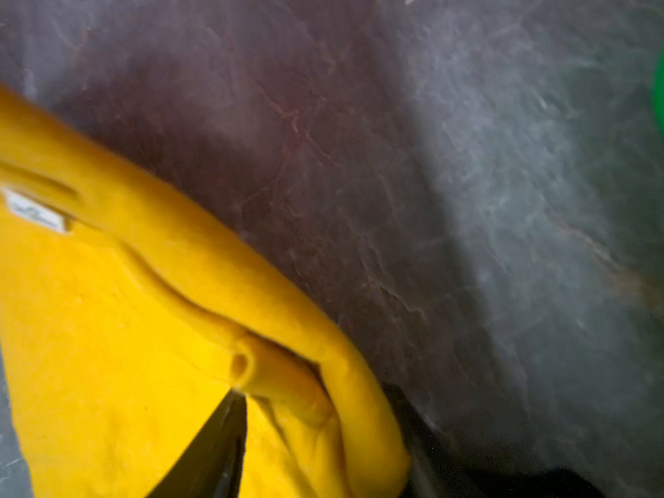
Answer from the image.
The distance from the camera to the point at column 554, row 390 is 11.2 cm.
The point at column 488, row 342 and the point at column 221, row 453 sit about 10.4 cm from each other.
Along the depth axis, the point at column 246, row 68 lies beyond the point at column 522, row 206 by 3.5 cm.
The point at column 375, row 120 has a depth from the camera of 13.5 cm.
The camera sees the point at column 221, row 453 at a depth of 6.5 cm.
In this image, the depth of the point at column 488, row 342 is roughly 11.8 cm.
The estimated depth of the point at column 318, row 18 from the camera is 14.6 cm.
